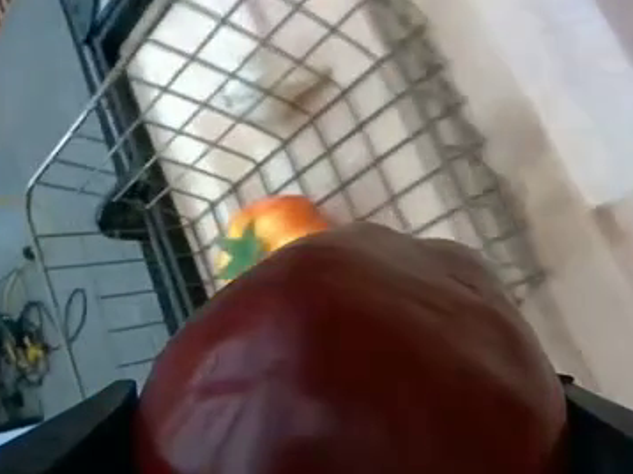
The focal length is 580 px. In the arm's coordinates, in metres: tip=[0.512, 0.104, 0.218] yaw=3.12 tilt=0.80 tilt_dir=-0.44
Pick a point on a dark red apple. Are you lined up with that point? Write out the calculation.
Dark red apple: pixel (349, 407)
Spot straight below the gripper: (342, 405)
Error right in the image ≈ 0.021 m
Error up in the image ≈ 0.007 m
Image right, in the arm's axes = (cos(yaw), sin(yaw)) = (cos(3.12), sin(3.12)) = (-1.000, 0.022)
Image up, in the arm's axes = (-sin(yaw), cos(yaw)) = (-0.022, -1.000)
Move = error right × image right + error up × image up = 0.021 × (-1.000, 0.022) + 0.007 × (-0.022, -1.000) = (-0.021, -0.007) m
New position = tip + move = (0.512, 0.104) + (-0.021, -0.007) = (0.491, 0.097) m
Distance to move = √((-0.021)² + (-0.007)²) = 0.022 m
Lined up (within 0.02 m)? 0.022 ≥ 0.02, so no
